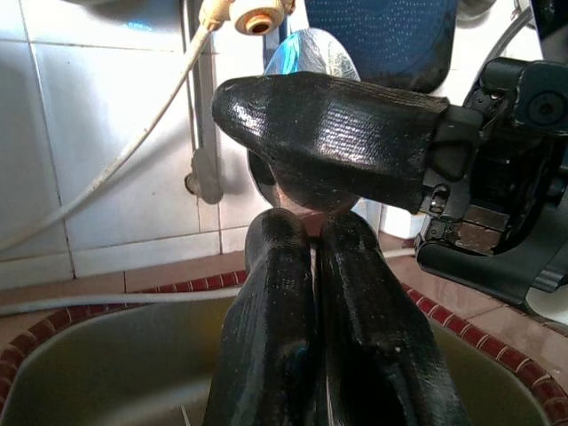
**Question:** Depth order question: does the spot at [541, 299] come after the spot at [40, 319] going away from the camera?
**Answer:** No

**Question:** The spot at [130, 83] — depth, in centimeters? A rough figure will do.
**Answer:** 43

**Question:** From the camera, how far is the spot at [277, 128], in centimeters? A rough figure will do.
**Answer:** 9

